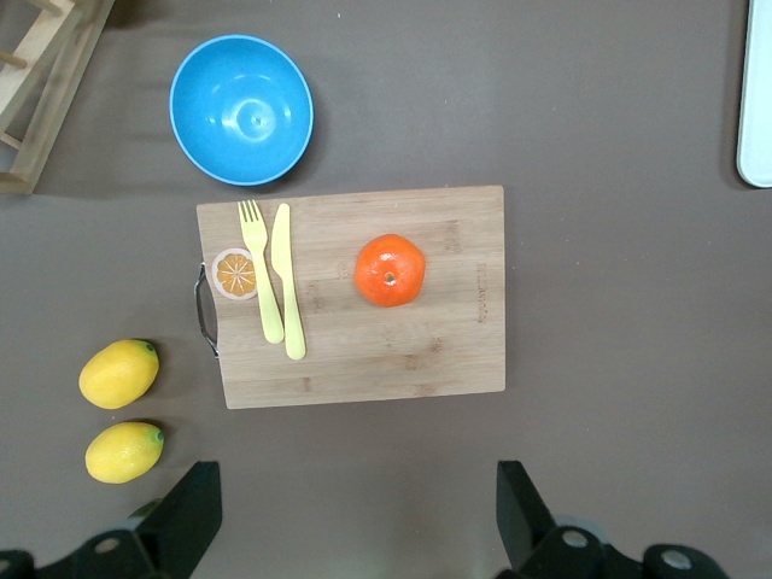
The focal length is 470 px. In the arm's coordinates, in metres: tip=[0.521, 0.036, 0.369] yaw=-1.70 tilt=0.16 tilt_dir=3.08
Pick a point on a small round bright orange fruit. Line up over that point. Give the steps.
Small round bright orange fruit: at (390, 270)
Spot straight below the gripper: (375, 279)
Offset right in the image ≈ 0.015 m
Offset up in the image ≈ 0.009 m
Image right, in the arm's axes = (cos(yaw), sin(yaw)) = (cos(-1.70), sin(-1.70)) = (-0.129, -0.992)
Image up, in the arm's axes = (-sin(yaw), cos(yaw)) = (0.992, -0.129)
Move = offset right × image right + offset up × image up = 0.015 × (-0.129, -0.992) + 0.009 × (0.992, -0.129) = (0.007, -0.016) m
Goal = tip + move = (0.521, 0.036) + (0.007, -0.016) = (0.528, 0.020) m
Distance to move = √(0.007² + (-0.016)²) = 0.017 m
Lined up to begin with (within 0.02 m)? 0.017 < 0.02, so yes
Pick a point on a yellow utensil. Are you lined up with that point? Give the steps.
Yellow utensil: at (253, 226)
Spot straight below the gripper: (375, 279)
Offset right in the image ≈ -0.130 m
Offset up in the image ≈ 0.051 m
Image right, in the arm's axes = (cos(yaw), sin(yaw)) = (cos(-1.70), sin(-1.70)) = (-0.129, -0.992)
Image up, in the arm's axes = (-sin(yaw), cos(yaw)) = (0.992, -0.129)
Move = offset right × image right + offset up × image up = -0.130 × (-0.129, -0.992) + 0.051 × (0.992, -0.129) = (0.067, 0.122) m
Goal = tip + move = (0.521, 0.036) + (0.067, 0.122) = (0.588, 0.158) m
Distance to move = √(0.067² + 0.122²) = 0.139 m
Lined up (within 0.02 m)? 0.139 ≥ 0.02, so no
